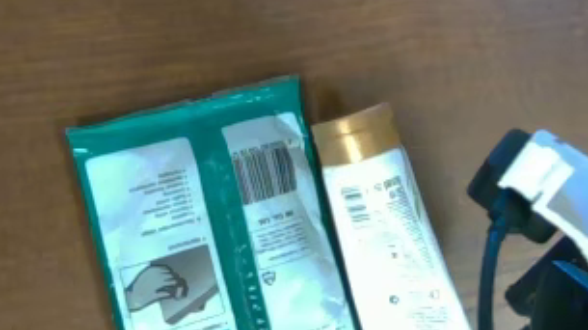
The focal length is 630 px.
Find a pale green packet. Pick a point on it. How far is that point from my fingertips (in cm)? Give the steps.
Where the fingertips would meet: pixel (224, 302), depth ≈ 9.5 cm
Pale green packet: pixel (234, 317), depth ≈ 35.0 cm
Ahead = object depth - fingertip depth = 35.0 - 9.5 = 25.5 cm
Right of the fingertips ≈ 0.3 cm
Down from the fingertips ≈ 9.9 cm
Straight-line distance = sqrt(ahead^2 + right^2 + down^2) = sqrt(25.5^2 + 0.3^2 + 9.9^2) = 27.4 cm
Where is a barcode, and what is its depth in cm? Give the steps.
Position in the image: (263, 165)
Edges: (237, 179), (293, 165)
Span in the image = sqrt((293 - 237)^2 + (179 - 165)^2) = 58 px
Physical span ≈ 3.5 cm
Distance = focal length * physical span / span in the image = 630 * 3.5 / 58 = 38.0 cm
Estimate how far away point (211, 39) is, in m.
0.392
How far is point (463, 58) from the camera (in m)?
0.426
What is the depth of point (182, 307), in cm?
34.5
